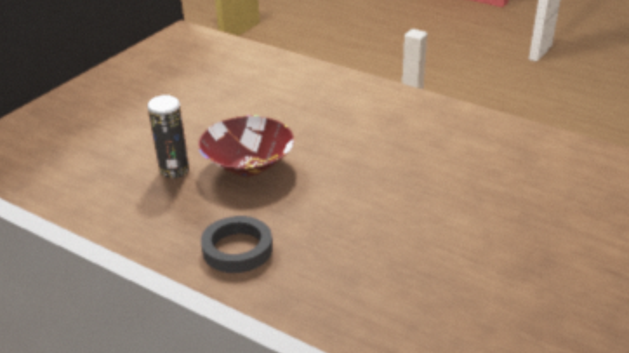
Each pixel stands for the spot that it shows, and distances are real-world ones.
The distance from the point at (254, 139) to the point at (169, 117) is 18 cm.
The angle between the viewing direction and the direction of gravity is 55 deg.
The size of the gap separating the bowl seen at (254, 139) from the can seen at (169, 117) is 2 cm.
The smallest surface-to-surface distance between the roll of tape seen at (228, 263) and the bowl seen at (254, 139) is 9 cm.
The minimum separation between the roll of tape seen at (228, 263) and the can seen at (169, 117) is 17 cm.
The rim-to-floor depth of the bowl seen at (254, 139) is 5 cm.
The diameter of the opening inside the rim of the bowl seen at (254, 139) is 16 cm.
